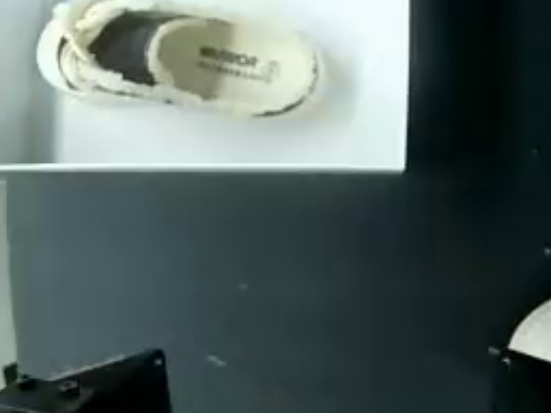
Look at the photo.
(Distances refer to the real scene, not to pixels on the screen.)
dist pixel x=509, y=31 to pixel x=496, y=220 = 15.1 cm.
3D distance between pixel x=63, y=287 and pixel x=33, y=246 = 5.6 cm.
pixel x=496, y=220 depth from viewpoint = 31.6 cm.
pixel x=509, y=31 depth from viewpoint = 30.4 cm.
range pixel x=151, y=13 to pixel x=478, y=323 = 34.3 cm.
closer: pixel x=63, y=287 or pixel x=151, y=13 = Pixel x=151, y=13.
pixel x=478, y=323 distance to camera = 32.3 cm.
